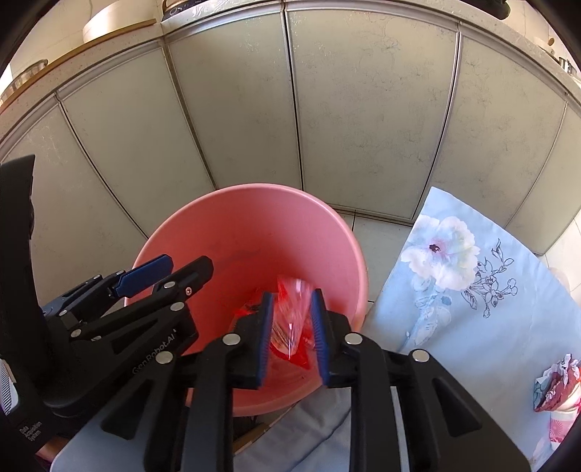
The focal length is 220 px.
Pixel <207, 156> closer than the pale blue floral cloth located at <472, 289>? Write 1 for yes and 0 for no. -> 0
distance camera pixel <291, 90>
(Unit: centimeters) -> 48.8 centimetres
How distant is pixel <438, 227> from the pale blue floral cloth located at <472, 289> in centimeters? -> 6.9 centimetres
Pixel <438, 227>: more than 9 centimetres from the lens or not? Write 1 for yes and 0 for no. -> 1
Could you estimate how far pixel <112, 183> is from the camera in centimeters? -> 42.6 centimetres
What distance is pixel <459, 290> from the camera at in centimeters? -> 14.3 centimetres
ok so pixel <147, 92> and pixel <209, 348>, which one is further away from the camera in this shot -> pixel <147, 92>
